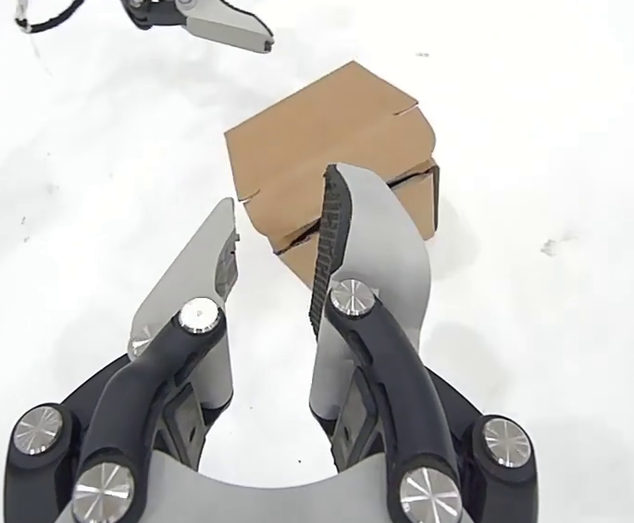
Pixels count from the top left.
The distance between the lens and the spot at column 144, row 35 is 39.6 cm.
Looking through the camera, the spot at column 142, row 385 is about 7.4 cm away.
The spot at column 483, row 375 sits 24.3 cm from the camera.
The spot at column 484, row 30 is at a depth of 30.2 cm.
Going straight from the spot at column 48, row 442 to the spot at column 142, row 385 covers 1.6 cm.
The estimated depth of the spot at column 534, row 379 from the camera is 23.6 cm.
